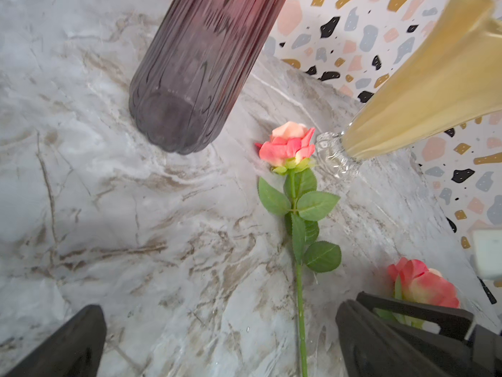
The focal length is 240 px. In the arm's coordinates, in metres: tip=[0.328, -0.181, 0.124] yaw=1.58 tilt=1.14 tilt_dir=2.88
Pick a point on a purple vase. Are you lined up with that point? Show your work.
Purple vase: pixel (206, 46)
Going straight down, the gripper lands at: (143, 332)
Gap right in the picture ≈ -0.012 m, after correcting for the viewing angle (in raw pixels, the point is right of the landing spot)
Gap up in the picture ≈ 0.165 m
Picture right, in the arm's axes = (cos(yaw), sin(yaw)) = (cos(1.58), sin(1.58)) = (-0.009, 1.000)
Picture up, in the arm's axes = (-sin(yaw), cos(yaw)) = (-1.000, -0.009)
Move = gap right · picture right + gap up · picture up = -0.012 · (-0.009, 1.000) + 0.165 · (-1.000, -0.009) = (-0.165, -0.013) m
Goal = tip + move = (0.328, -0.181) + (-0.165, -0.013) = (0.163, -0.194) m
Length of the move = √((-0.165)² + (-0.013)²) = 0.166 m
Lined up (within 0.02 m)? 0.166 ≥ 0.02, so no
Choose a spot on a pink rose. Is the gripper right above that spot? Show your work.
Pink rose: pixel (290, 147)
Going straight down, the gripper lands at: (143, 332)
Gap right in the picture ≈ 0.140 m
Gap up in the picture ≈ 0.187 m
Picture right, in the arm's axes = (cos(yaw), sin(yaw)) = (cos(1.58), sin(1.58)) = (-0.009, 1.000)
Picture up, in the arm's axes = (-sin(yaw), cos(yaw)) = (-1.000, -0.009)
Move = gap right · picture right + gap up · picture up = 0.140 · (-0.009, 1.000) + 0.187 · (-1.000, -0.009) = (-0.188, 0.138) m
Goal = tip + move = (0.328, -0.181) + (-0.188, 0.138) = (0.140, -0.043) m
Length of the move = √((-0.188)² + 0.138²) = 0.233 m
Lined up (within 0.02 m)? 0.233 ≥ 0.02, so no
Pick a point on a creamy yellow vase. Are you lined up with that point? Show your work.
Creamy yellow vase: pixel (475, 70)
Going straight down, the gripper lands at: (143, 332)
Gap right in the picture ≈ 0.245 m
Gap up in the picture ≈ 0.208 m
Picture right, in the arm's axes = (cos(yaw), sin(yaw)) = (cos(1.58), sin(1.58)) = (-0.009, 1.000)
Picture up, in the arm's axes = (-sin(yaw), cos(yaw)) = (-1.000, -0.009)
Move = gap right · picture right + gap up · picture up = 0.245 · (-0.009, 1.000) + 0.208 · (-1.000, -0.009) = (-0.210, 0.243) m
Goal = tip + move = (0.328, -0.181) + (-0.210, 0.243) = (0.118, 0.062) m
Length of the move = √((-0.210)² + 0.243²) = 0.321 m
Lined up (within 0.02 m)? 0.321 ≥ 0.02, so no
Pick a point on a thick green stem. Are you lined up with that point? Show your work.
Thick green stem: pixel (300, 293)
Going straight down, the gripper lands at: (143, 332)
Gap right in the picture ≈ 0.153 m
Gap up in the picture ≈ 0.036 m
Picture right, in the arm's axes = (cos(yaw), sin(yaw)) = (cos(1.58), sin(1.58)) = (-0.009, 1.000)
Picture up, in the arm's axes = (-sin(yaw), cos(yaw)) = (-1.000, -0.009)
Move = gap right · picture right + gap up · picture up = 0.153 · (-0.009, 1.000) + 0.036 · (-1.000, -0.009) = (-0.037, 0.153) m
Goal = tip + move = (0.328, -0.181) + (-0.037, 0.153) = (0.291, -0.028) m
Length of the move = √((-0.037)² + 0.153²) = 0.157 m
Lined up (within 0.02 m)? 0.157 ≥ 0.02, so no
